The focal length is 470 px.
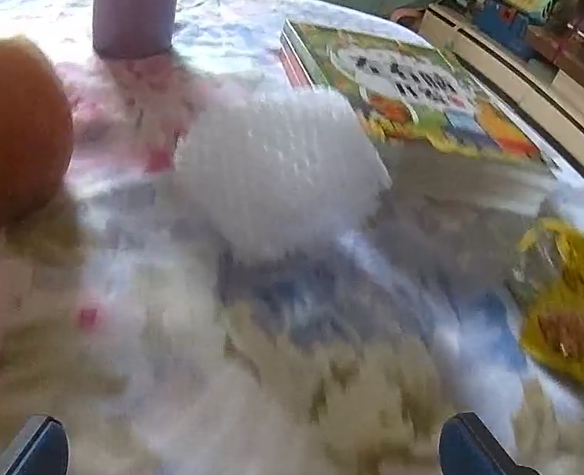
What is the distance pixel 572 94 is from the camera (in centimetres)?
116.5

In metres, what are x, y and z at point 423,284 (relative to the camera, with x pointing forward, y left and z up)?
(0.206, -0.059, -0.020)

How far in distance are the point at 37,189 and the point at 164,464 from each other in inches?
5.00

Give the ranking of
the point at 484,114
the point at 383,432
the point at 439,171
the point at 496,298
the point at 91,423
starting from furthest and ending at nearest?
the point at 484,114 → the point at 439,171 → the point at 496,298 → the point at 383,432 → the point at 91,423

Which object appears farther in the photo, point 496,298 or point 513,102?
point 513,102

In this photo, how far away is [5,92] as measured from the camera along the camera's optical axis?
6.09 inches

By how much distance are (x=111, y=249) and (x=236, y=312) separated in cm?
5.6

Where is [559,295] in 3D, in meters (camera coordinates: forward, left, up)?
(0.180, -0.115, -0.022)

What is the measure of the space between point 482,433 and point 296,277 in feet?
0.35

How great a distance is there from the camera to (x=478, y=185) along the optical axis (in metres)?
0.26

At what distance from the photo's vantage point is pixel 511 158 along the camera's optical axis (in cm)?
26.3

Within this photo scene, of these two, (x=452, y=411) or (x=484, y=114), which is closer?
(x=452, y=411)

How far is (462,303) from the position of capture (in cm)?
20.3

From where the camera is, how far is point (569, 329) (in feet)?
0.60

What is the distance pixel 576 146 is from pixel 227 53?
3.857ft

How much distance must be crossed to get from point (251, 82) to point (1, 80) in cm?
17.3

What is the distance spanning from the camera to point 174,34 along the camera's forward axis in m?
0.34

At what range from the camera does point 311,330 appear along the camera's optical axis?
0.17m

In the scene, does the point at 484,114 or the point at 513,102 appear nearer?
the point at 484,114

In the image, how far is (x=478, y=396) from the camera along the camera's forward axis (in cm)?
16.5

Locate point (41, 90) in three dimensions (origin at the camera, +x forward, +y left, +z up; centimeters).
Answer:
(16.8, 10.0, 6.3)

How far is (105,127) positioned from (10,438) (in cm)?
16.7

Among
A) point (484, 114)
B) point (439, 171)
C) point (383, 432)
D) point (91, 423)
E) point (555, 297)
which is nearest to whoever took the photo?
point (91, 423)
